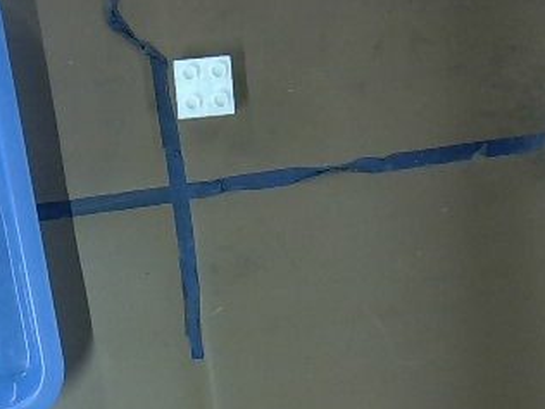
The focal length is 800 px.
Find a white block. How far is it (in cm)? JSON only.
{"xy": [202, 80], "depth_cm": 44.0}
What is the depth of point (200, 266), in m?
0.477
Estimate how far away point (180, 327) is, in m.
0.484
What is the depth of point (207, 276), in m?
0.479
